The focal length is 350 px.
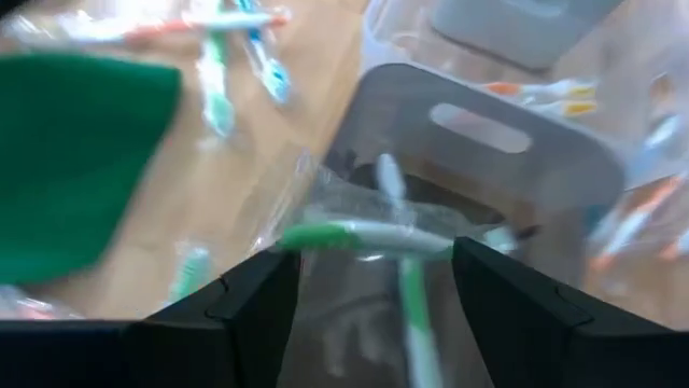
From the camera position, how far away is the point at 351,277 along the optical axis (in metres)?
0.205

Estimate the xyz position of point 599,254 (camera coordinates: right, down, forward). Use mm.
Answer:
(176, 40, 240)

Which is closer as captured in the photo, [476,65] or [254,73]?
[254,73]

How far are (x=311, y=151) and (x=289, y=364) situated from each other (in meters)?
0.135

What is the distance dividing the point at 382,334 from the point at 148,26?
0.269 metres

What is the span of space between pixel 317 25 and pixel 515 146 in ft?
0.644

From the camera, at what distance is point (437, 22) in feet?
0.991

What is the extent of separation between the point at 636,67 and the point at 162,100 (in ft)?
1.378

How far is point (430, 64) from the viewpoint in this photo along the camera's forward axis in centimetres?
29.5

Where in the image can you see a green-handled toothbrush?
[366,234]

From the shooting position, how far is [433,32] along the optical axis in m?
0.311

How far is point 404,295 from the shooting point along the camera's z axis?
0.195 metres

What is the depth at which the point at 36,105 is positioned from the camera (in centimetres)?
18.0

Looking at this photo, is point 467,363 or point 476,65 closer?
point 467,363

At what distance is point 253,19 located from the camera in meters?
0.264

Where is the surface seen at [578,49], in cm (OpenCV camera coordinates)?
(22.4, -14.3, 33.3)

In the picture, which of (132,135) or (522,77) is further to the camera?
(522,77)

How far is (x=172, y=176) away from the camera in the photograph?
0.221 meters
